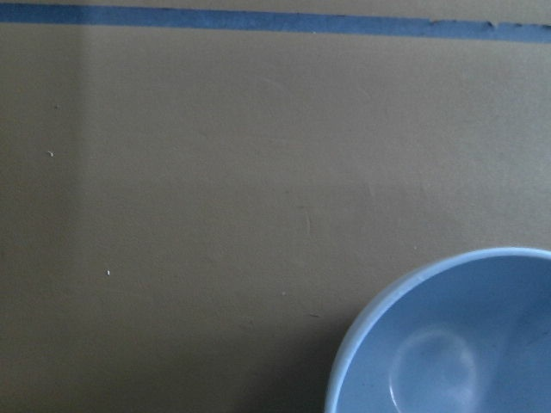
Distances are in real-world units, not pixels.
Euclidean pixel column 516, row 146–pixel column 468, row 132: 0.025 meters
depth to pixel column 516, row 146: 0.201 meters
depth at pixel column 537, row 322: 0.175 meters
